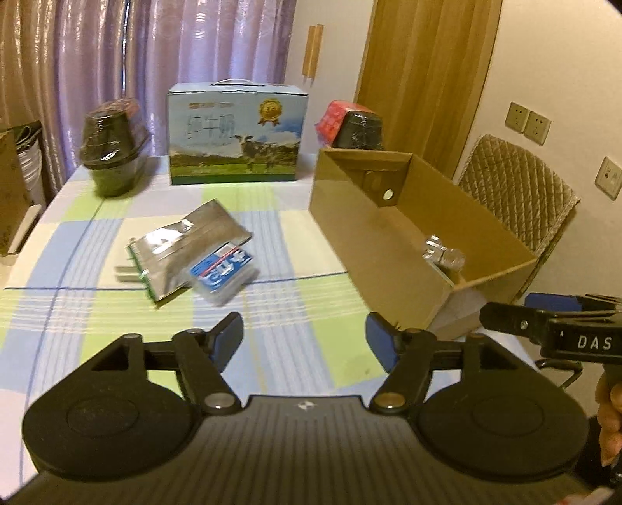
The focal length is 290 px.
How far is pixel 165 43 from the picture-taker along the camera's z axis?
1027 millimetres

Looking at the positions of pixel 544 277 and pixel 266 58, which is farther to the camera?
pixel 266 58

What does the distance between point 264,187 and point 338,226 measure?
232 millimetres

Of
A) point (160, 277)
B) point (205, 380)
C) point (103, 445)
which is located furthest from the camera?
point (160, 277)

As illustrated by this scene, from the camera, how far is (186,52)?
1.11 metres

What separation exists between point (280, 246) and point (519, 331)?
1.225 ft

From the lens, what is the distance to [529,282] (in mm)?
714

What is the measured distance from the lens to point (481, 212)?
1.339 ft

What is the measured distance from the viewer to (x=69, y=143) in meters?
1.10

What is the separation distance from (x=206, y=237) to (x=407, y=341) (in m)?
0.34

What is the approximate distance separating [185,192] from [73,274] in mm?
281

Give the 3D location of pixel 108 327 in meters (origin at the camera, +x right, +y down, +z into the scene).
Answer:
(-0.244, 0.100, 0.290)

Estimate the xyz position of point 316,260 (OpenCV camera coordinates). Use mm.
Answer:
(17, 21, 449)

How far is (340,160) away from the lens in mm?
497

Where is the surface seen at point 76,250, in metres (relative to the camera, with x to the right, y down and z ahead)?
(-0.378, 0.006, 0.369)

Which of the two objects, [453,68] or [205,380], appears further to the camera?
[453,68]

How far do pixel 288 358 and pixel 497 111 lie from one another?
1.01 metres

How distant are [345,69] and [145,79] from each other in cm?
101.1

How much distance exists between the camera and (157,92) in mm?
1168

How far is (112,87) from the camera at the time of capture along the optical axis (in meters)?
1.03

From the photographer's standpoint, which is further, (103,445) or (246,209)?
(246,209)

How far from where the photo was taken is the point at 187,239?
0.36 meters

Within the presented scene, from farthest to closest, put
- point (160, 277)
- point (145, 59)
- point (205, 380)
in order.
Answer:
point (145, 59)
point (160, 277)
point (205, 380)
